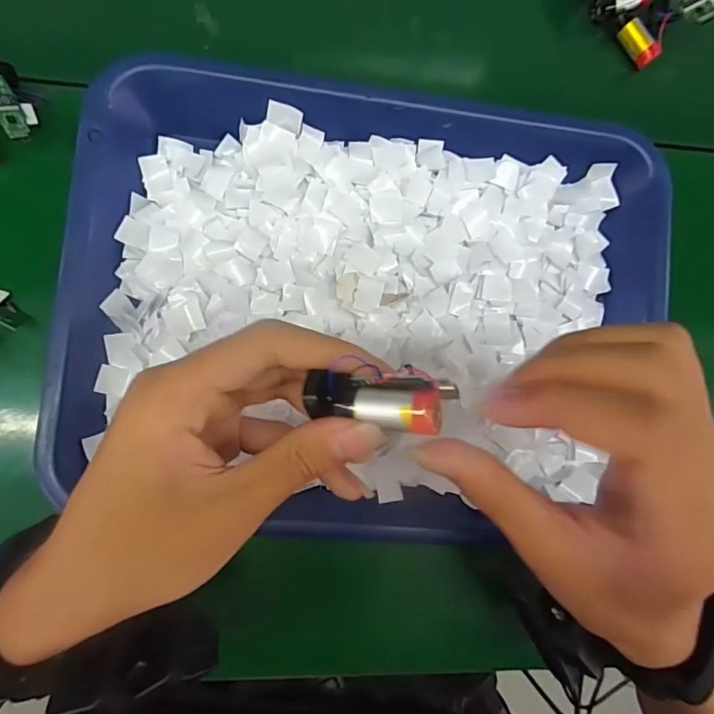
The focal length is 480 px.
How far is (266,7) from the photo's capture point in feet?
3.348

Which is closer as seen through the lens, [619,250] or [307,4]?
[619,250]

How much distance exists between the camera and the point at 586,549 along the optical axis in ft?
0.521

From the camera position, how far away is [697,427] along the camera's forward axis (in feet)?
0.449

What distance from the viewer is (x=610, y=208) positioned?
0.304 m

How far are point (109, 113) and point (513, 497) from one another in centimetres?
27.4

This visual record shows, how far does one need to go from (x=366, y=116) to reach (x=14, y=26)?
0.965m

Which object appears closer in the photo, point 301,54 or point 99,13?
point 99,13

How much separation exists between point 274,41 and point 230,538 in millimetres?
1182

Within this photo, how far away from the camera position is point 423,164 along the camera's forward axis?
0.295m

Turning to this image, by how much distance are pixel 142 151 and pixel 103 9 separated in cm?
91.1

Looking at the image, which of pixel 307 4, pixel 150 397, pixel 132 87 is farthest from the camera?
pixel 307 4

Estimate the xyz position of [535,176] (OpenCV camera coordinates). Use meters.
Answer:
(0.113, -0.113, 0.298)

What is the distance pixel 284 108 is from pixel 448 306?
0.147 meters

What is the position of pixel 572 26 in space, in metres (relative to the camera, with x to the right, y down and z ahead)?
(0.158, -0.241, 0.346)

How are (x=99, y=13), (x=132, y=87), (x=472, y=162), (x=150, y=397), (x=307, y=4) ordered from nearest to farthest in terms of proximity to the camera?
(x=150, y=397)
(x=132, y=87)
(x=472, y=162)
(x=99, y=13)
(x=307, y=4)

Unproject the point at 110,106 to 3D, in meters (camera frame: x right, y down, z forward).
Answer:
(-0.130, -0.133, 0.259)

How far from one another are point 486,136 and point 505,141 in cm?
1.3

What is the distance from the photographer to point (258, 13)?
102.2 cm

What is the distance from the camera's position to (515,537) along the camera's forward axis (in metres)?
0.168

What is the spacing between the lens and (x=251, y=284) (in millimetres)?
276

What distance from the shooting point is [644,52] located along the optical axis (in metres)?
0.315

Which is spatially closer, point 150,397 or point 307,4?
point 150,397
